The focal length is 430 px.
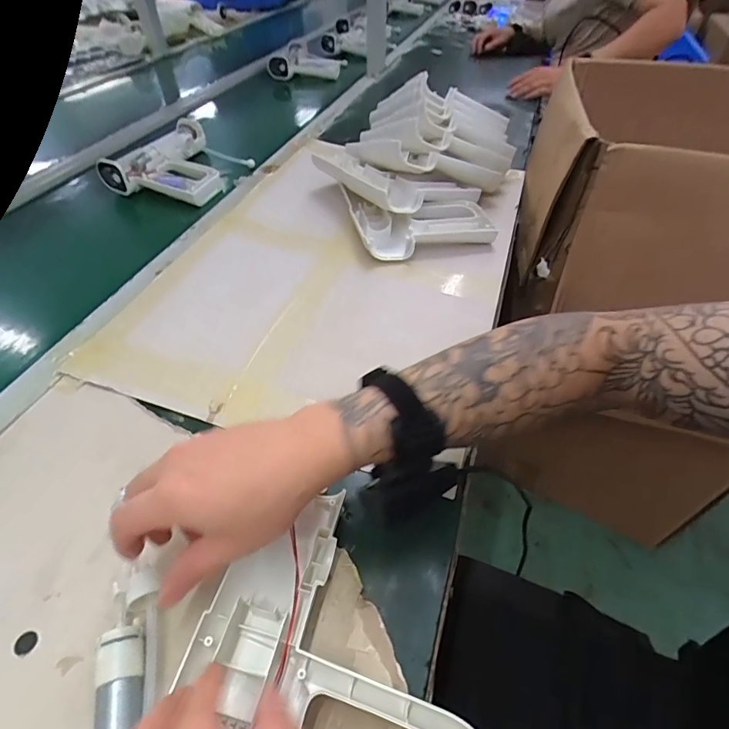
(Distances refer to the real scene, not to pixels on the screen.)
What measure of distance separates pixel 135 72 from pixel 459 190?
1491mm

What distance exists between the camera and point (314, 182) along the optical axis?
727mm

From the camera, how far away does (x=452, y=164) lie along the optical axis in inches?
24.81

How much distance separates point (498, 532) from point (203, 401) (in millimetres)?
941

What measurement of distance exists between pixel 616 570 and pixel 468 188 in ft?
3.27

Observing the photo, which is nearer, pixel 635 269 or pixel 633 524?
pixel 635 269

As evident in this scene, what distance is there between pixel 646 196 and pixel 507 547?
911 millimetres

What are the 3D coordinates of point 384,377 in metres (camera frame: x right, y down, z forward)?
(0.014, 0.009, 0.298)

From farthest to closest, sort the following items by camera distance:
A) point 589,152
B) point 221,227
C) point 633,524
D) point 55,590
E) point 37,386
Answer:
1. point 633,524
2. point 221,227
3. point 589,152
4. point 37,386
5. point 55,590

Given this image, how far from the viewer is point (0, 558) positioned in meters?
0.32

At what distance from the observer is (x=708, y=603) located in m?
0.90

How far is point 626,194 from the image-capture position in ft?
1.58

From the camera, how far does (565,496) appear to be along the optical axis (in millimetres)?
1087

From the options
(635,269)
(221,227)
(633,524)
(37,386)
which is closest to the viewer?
(37,386)

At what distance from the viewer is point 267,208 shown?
68.0cm

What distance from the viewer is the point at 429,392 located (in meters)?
0.28

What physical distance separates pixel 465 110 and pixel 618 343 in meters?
0.66

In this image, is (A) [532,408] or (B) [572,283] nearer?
(A) [532,408]

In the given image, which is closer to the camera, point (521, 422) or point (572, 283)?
point (521, 422)

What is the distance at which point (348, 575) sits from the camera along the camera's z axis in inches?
12.33

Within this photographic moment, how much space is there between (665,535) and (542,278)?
2.608ft

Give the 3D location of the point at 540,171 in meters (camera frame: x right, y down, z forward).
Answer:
(0.254, -0.279, 0.627)

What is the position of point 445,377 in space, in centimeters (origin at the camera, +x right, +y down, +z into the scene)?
(5.2, 0.8, 28.0)
